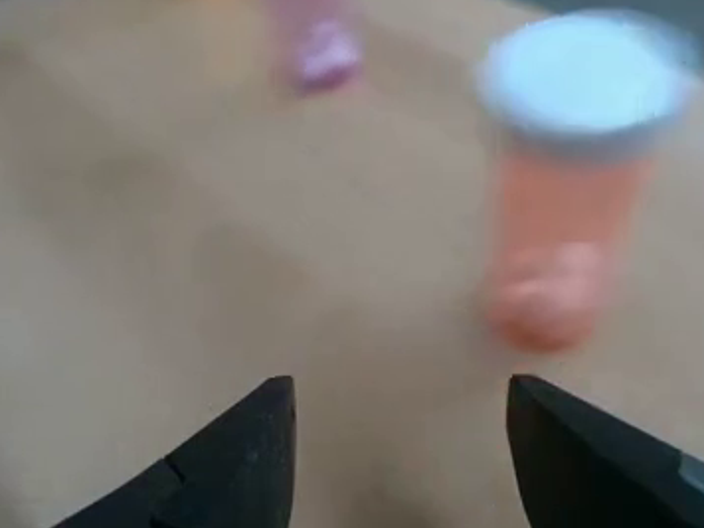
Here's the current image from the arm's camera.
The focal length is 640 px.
extra depth of the spot at pixel column 240, row 341 over the spot at pixel column 269, row 408 = 5.1 centimeters
extra depth of the spot at pixel column 323, row 173 over the salmon bottle at column 576, row 178 = 7.2 centimeters
extra depth of the spot at pixel column 307, row 24 over the spot at pixel column 513, row 447 = 8.4 centimeters
